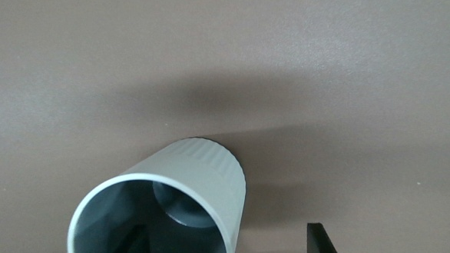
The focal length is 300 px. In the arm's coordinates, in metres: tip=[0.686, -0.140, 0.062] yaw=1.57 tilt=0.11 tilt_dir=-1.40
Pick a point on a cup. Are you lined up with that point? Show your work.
Cup: pixel (201, 165)
Where the gripper would land: (228, 231)
Error right in the picture ≈ -0.018 m
Error up in the picture ≈ 0.033 m
Picture right, in the arm's axes = (cos(yaw), sin(yaw)) = (cos(1.57), sin(1.57)) = (0.001, 1.000)
Picture up, in the arm's axes = (-sin(yaw), cos(yaw)) = (-1.000, 0.001)
Move = error right · picture right + error up · picture up = -0.018 · (0.001, 1.000) + 0.033 · (-1.000, 0.001) = (-0.033, -0.018) m
Target = tip + move = (0.686, -0.140) + (-0.033, -0.018) = (0.653, -0.158) m
Length of the move = √((-0.033)² + (-0.018)²) = 0.038 m
Lined up (within 0.02 m)? 0.038 ≥ 0.02, so no
